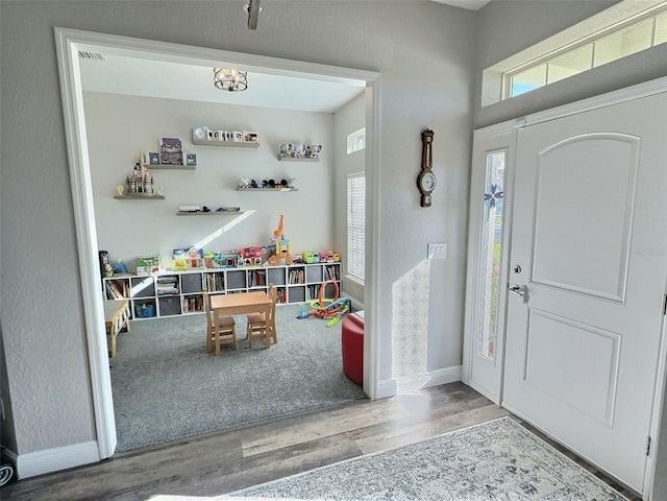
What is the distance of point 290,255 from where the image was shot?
5.58m

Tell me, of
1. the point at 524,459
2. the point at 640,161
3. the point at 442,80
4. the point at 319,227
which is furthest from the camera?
the point at 319,227

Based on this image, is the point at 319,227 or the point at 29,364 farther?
the point at 319,227

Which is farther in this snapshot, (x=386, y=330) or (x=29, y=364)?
(x=386, y=330)

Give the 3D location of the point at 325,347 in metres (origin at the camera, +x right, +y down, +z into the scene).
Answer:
(-0.09, 1.08, 3.76)

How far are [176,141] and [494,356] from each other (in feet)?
15.7

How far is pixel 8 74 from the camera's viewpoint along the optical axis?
1684mm

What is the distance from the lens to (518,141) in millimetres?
2311

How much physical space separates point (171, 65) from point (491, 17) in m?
3.15

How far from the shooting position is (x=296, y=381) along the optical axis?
2.98 m

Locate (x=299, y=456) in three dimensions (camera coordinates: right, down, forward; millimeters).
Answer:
(-208, 1262, 2064)

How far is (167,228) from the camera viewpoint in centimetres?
500

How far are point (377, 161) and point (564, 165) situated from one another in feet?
3.80

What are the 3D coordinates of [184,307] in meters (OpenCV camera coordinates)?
(-2.16, 0.83, 4.91)

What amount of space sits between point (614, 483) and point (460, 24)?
10.3ft

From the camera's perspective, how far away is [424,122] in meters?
2.56

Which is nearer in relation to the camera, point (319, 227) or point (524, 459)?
point (524, 459)

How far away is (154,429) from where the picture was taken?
91.4 inches

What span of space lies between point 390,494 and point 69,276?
2.12 metres

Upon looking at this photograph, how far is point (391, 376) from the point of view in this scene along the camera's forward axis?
271 cm

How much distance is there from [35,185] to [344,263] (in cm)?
420

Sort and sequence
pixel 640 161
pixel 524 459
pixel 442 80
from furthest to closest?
pixel 442 80 > pixel 524 459 > pixel 640 161

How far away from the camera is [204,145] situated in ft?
16.5
